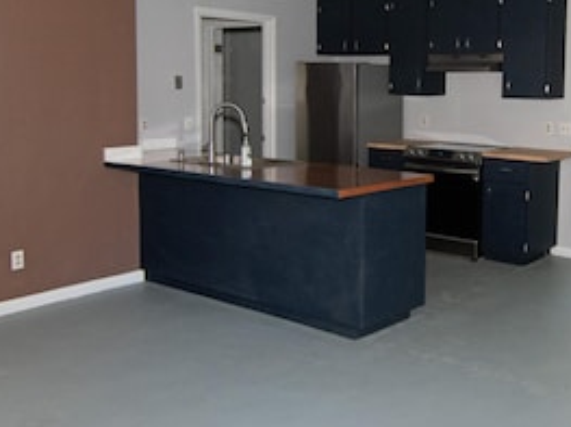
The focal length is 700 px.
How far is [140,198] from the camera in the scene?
5583mm

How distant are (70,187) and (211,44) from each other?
2.30 meters

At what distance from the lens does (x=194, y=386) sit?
3.73 metres

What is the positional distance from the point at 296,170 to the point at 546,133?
2.64m

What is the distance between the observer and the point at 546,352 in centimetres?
389

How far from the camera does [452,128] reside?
6.75 m

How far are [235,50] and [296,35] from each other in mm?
611

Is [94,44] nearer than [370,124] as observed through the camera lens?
Yes

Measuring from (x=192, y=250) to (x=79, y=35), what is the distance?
1.67 meters

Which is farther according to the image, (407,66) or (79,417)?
(407,66)

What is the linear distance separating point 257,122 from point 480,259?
2.49m

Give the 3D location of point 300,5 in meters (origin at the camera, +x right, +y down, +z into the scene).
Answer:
(0.16, -2.10, 6.97)

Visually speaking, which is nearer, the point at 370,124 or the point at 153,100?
the point at 153,100

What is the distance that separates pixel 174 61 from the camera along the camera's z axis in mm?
5766

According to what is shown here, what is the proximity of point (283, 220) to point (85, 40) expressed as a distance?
194cm

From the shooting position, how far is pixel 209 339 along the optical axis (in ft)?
14.4

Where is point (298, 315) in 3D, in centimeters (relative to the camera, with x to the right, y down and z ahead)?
(11, 63, 458)

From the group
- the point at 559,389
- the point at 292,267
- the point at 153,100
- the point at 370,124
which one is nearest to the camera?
the point at 559,389

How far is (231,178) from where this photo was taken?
4.49 m

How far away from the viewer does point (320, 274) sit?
14.4 ft

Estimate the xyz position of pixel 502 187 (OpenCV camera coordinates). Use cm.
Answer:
(182, -21, 567)

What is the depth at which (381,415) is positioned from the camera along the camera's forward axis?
10.8 feet

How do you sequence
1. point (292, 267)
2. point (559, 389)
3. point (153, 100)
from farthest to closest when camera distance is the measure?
point (153, 100), point (292, 267), point (559, 389)
